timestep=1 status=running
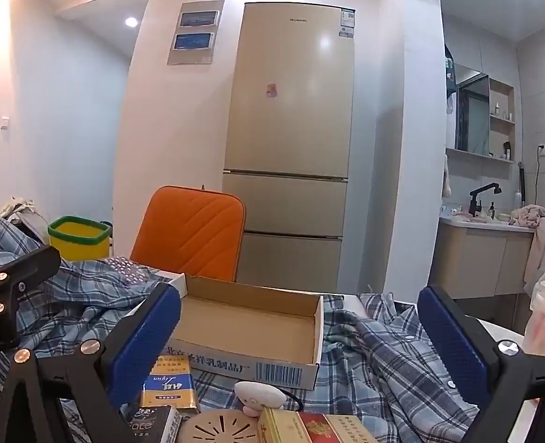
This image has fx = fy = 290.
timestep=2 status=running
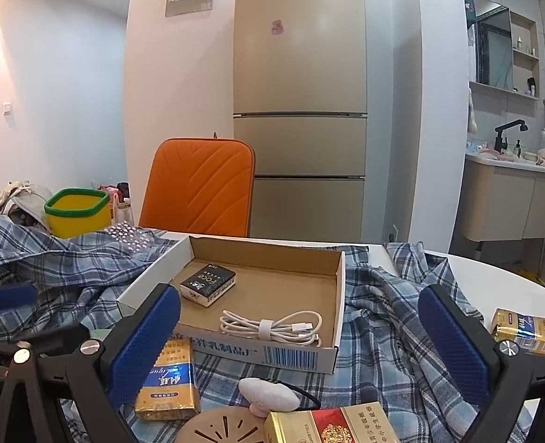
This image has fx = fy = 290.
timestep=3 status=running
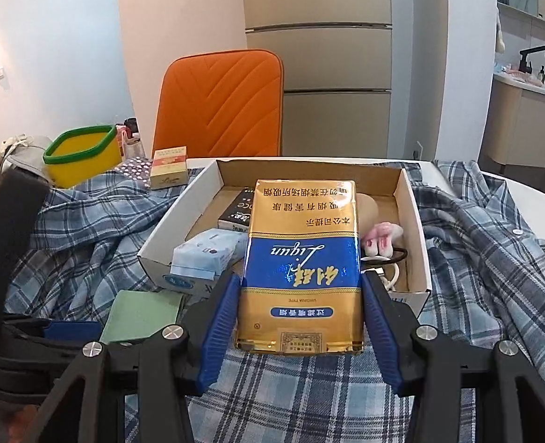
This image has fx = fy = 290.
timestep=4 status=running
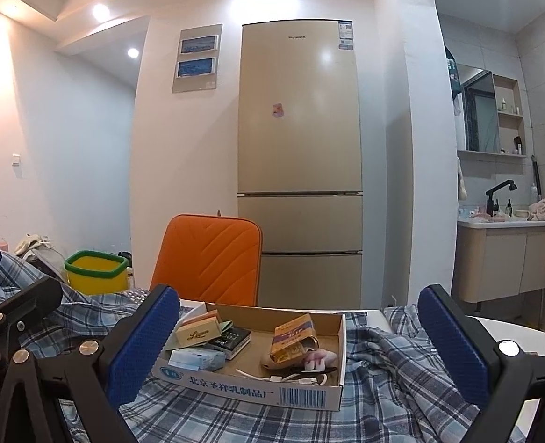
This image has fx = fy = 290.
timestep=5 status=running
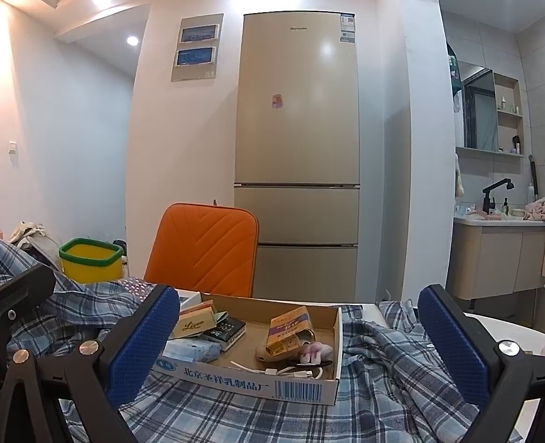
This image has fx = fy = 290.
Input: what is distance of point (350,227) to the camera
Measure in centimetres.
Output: about 114.1 cm
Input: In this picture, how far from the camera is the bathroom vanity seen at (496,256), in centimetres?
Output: about 112.7 cm
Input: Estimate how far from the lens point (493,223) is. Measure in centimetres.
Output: about 110.5 cm
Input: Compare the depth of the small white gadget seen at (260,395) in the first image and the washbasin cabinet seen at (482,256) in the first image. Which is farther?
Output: the washbasin cabinet
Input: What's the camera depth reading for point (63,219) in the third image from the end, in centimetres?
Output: about 26.6 cm
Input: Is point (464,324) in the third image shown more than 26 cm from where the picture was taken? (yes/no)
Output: no
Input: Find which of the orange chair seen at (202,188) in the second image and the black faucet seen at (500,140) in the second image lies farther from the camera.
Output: the black faucet
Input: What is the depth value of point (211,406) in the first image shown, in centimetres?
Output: about 24.3 cm
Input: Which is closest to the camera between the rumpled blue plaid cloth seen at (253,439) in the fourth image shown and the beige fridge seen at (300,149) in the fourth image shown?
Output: the rumpled blue plaid cloth
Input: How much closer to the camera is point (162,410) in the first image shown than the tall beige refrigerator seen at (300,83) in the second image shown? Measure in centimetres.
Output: 78.7 cm
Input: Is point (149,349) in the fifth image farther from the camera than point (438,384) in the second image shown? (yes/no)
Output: no
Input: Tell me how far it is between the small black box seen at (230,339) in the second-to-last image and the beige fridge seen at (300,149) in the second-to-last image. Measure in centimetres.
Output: about 89.8 cm
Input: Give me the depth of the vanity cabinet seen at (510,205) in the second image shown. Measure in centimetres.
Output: about 106.1 cm
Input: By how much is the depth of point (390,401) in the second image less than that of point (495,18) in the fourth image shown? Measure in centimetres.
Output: 102.1 cm
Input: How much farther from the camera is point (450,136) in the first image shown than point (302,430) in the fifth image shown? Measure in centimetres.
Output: 128.5 cm
